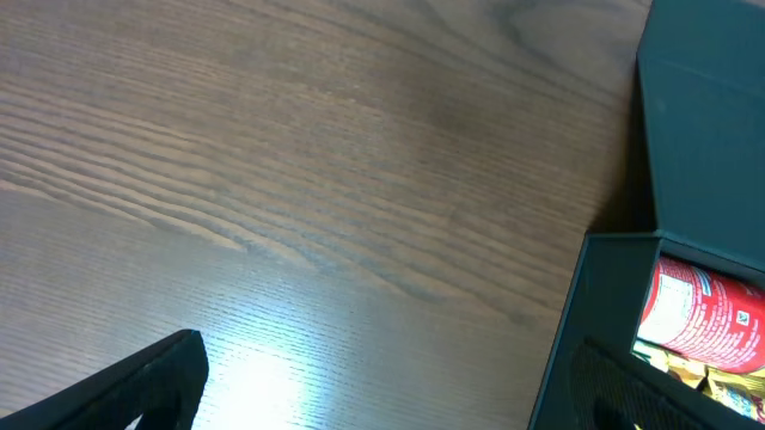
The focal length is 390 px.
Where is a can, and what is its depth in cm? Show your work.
Location: (702, 318)
Edge pixels: (695, 359), (723, 276)
Size in pixels = √((723 − 695)² + (359 − 276)²) = 88 px
Real size ≈ 6.3 cm
Depth = focal length × real size ÷ size in pixels = 390 × 6.3 ÷ 88 = 27.9 cm
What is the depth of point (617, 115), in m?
0.330
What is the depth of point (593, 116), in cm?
32.9
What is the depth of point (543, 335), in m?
0.318
